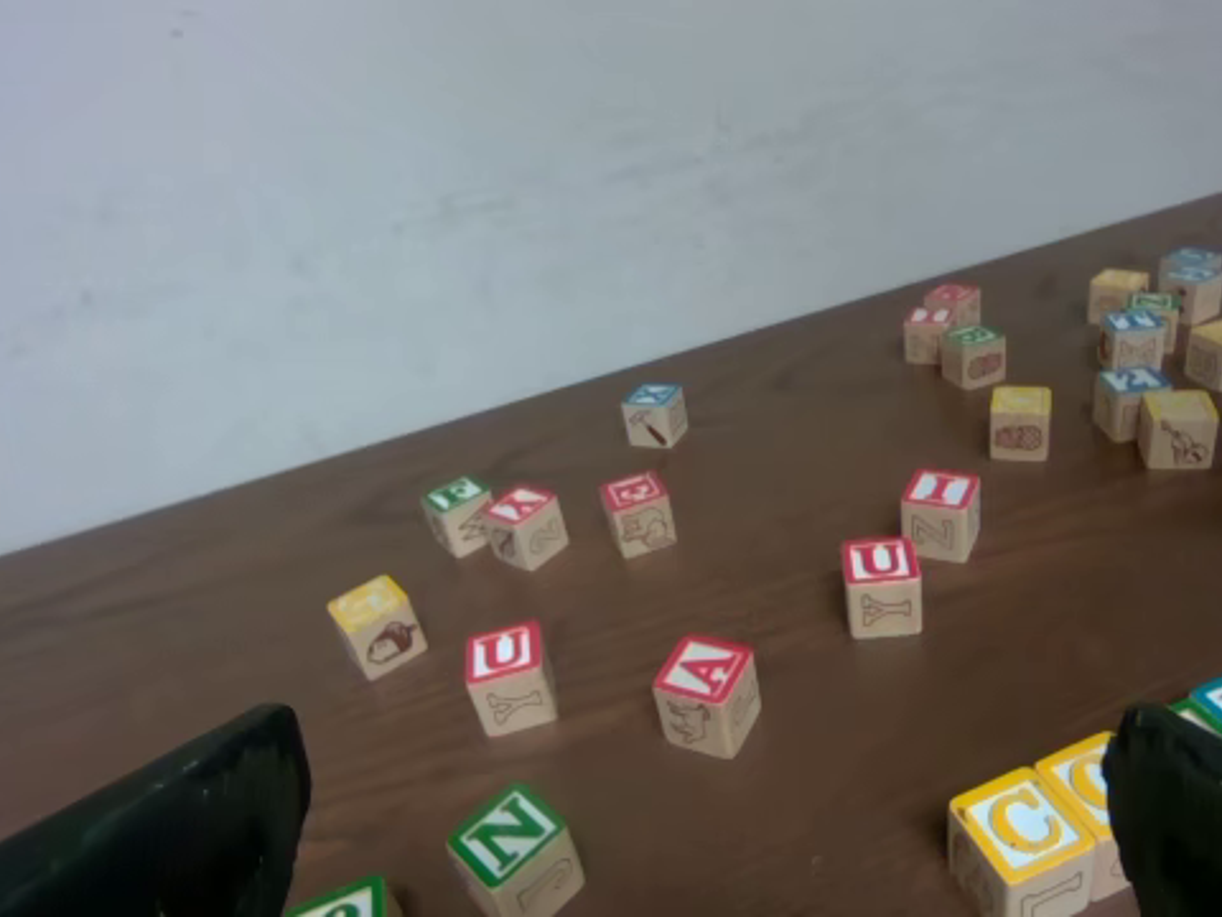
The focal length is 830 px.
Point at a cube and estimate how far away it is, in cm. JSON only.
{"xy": [706, 686], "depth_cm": 29.7}
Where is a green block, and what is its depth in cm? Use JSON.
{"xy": [515, 826], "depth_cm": 26.0}
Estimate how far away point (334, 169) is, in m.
0.495
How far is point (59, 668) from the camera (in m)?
0.417
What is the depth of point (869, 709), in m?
0.315
